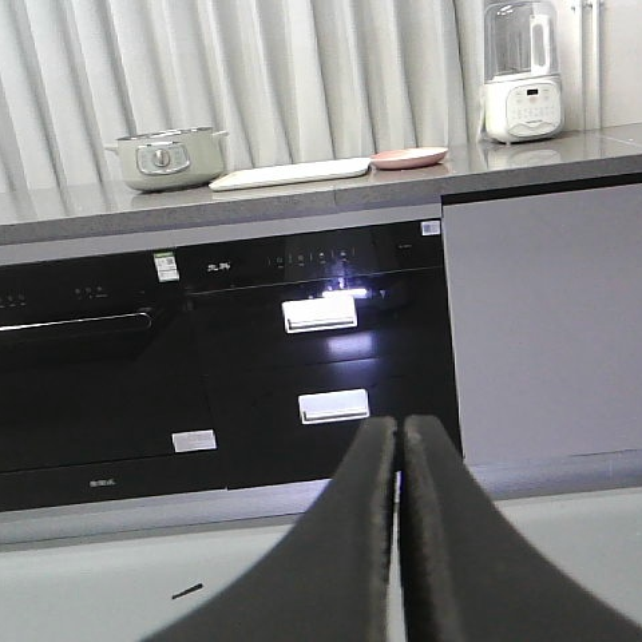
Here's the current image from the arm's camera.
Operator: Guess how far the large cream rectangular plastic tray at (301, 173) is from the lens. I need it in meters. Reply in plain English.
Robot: In camera coordinates, the large cream rectangular plastic tray at (301, 173) has a depth of 1.66 m.
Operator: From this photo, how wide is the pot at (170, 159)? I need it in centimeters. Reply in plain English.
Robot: The true width of the pot at (170, 159) is 13 cm.
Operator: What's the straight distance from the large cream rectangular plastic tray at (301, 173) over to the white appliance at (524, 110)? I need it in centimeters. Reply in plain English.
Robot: Taking depth into account, the large cream rectangular plastic tray at (301, 173) and the white appliance at (524, 110) are 62 cm apart.
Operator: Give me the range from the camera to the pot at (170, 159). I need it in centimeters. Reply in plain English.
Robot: The pot at (170, 159) is at a depth of 160 cm.
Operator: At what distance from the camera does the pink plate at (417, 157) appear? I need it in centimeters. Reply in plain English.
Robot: The camera is separated from the pink plate at (417, 157) by 155 cm.
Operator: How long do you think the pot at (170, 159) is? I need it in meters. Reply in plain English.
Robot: The overall length of the pot at (170, 159) works out to 0.24 m.
